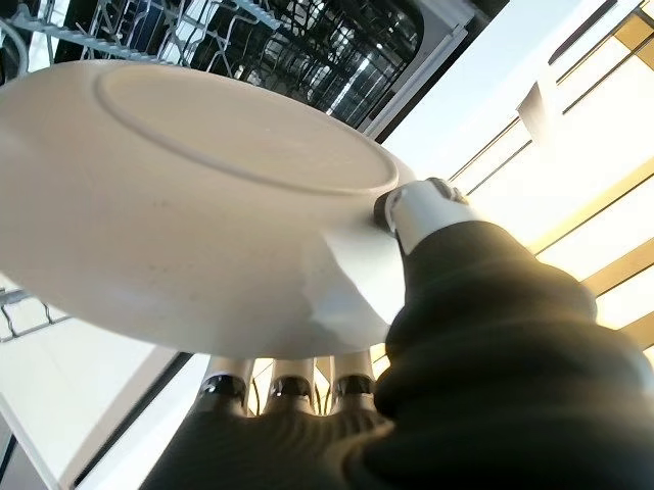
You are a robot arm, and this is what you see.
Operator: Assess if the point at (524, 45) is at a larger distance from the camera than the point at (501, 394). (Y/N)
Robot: Y
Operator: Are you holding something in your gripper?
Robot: Yes, a pale dish.
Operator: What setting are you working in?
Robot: You are at an open dishwasher with wire racks, in what looks like a kitchen.
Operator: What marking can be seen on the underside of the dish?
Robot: A raised oval-looking ring.
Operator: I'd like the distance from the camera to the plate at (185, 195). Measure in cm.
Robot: 8.1 cm
